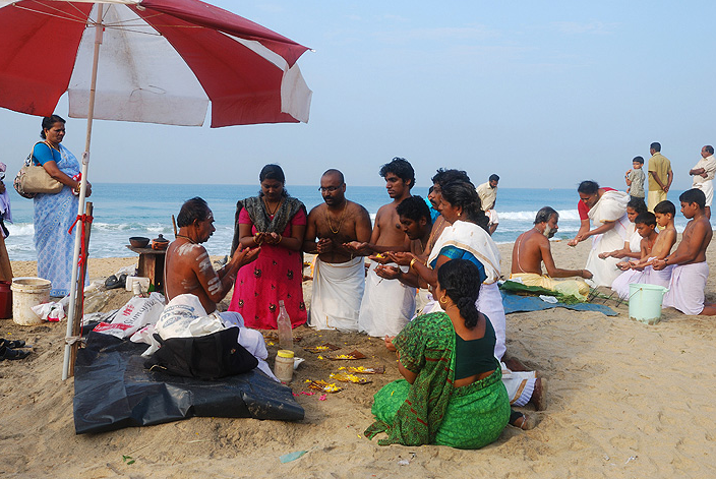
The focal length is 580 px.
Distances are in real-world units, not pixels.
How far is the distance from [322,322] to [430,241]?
191 centimetres

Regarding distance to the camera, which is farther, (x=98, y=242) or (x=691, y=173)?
(x=98, y=242)

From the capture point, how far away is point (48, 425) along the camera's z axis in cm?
394

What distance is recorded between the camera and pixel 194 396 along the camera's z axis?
3.84m

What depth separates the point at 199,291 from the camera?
15.4 ft

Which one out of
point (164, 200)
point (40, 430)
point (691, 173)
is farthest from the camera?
point (164, 200)

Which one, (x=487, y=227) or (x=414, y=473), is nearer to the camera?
(x=414, y=473)

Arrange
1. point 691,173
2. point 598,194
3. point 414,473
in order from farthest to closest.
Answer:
point 691,173, point 598,194, point 414,473

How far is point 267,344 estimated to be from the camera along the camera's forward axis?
583cm

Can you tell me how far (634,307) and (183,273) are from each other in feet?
18.6

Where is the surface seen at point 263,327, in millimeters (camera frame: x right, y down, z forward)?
(-1042, 980, 6452)

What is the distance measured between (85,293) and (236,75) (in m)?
4.31

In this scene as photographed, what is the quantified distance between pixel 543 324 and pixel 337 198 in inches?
118

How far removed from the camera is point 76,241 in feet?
14.7

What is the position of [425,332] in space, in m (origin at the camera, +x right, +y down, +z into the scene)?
(0.42, 0.57, 3.59)

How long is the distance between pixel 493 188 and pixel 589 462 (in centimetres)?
1260

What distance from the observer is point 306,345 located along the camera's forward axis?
235 inches

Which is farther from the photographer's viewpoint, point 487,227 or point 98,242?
point 98,242

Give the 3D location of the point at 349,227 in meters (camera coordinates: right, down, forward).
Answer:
(-0.10, -0.13, 6.43)

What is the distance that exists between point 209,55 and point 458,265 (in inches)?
108

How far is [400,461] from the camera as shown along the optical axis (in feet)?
11.4

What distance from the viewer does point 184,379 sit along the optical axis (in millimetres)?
4062

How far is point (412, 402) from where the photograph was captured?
3.66 meters
